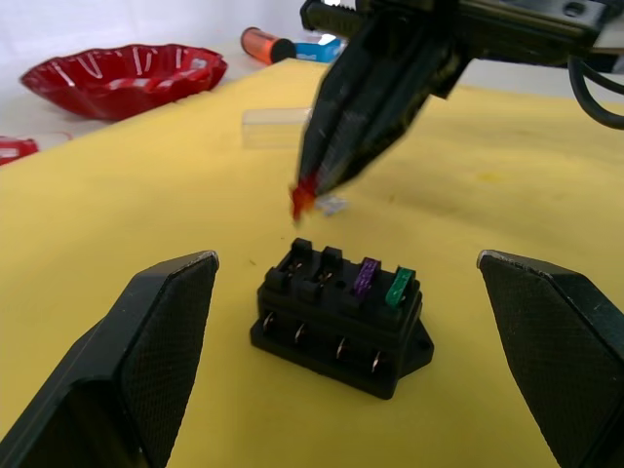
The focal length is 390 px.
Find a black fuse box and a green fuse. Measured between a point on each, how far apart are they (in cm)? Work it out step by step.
Black fuse box: pixel (342, 317), depth ≈ 14.8 cm
Green fuse: pixel (398, 289), depth ≈ 14.5 cm
Gap in the image plane ≈ 2.4 cm
Depth gap = 14.8 − 14.5 = 0.3 cm
Total distance = √(gap in the image plane² + depth gap²) = √(2.4² + 0.3²) = 2.4 cm
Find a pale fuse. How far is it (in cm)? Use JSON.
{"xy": [334, 204], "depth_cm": 26.3}
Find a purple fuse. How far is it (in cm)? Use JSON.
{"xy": [364, 277], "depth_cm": 15.2}
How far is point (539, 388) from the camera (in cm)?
7.5
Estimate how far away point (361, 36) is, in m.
0.144
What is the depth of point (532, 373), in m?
0.077
